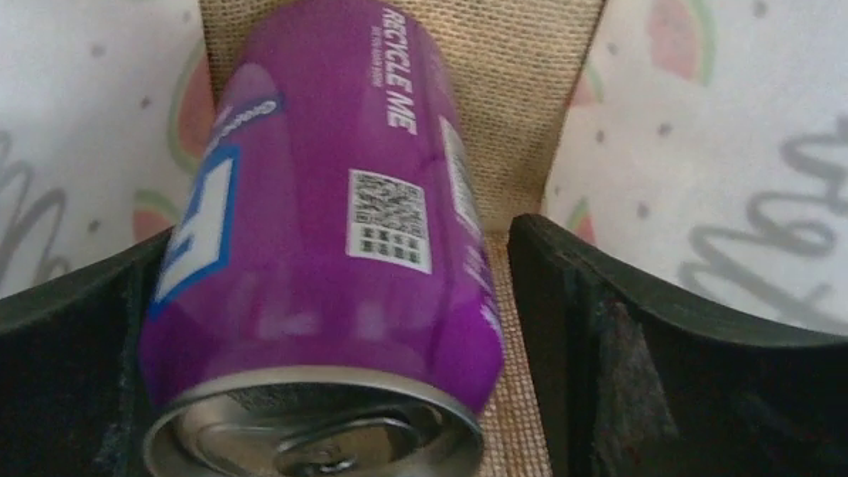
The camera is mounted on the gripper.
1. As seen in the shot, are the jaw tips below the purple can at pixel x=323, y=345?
No.
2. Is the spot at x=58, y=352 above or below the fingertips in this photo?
Below.
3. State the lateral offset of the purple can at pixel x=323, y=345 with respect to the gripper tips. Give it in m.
0.003 metres left.
